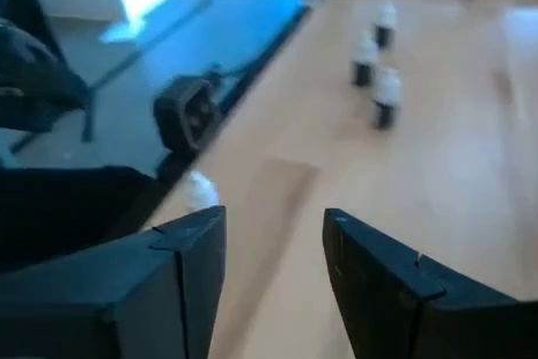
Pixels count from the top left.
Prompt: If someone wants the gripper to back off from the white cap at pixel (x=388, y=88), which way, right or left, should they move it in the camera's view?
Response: left

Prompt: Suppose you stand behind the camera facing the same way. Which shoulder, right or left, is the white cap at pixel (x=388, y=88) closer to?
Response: right

